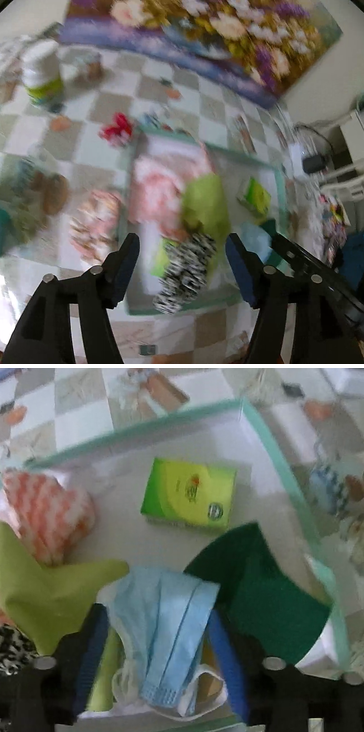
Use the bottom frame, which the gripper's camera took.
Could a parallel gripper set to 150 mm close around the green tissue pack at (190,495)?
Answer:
yes
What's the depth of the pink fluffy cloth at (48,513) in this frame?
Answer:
197 mm
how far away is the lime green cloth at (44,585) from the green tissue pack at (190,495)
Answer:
114 mm
